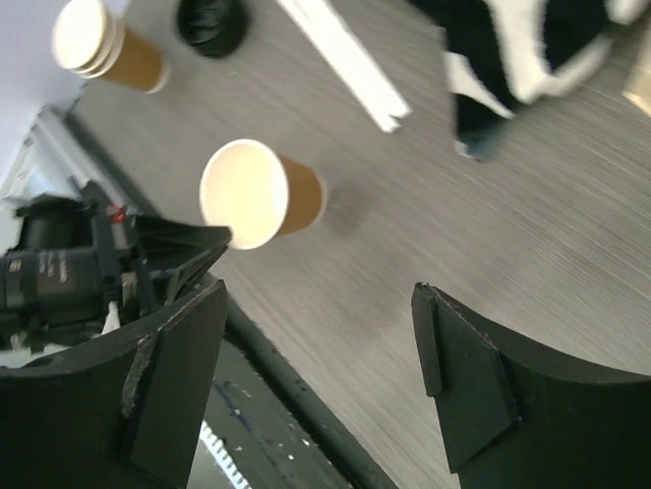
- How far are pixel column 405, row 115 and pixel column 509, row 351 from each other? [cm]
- 37.3 cm
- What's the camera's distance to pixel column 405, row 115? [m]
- 0.418 m
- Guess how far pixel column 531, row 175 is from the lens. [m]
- 0.363 m
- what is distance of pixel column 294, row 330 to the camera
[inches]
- 18.2 in
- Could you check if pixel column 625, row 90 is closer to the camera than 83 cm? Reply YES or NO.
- YES
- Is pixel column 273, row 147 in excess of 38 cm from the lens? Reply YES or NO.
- YES
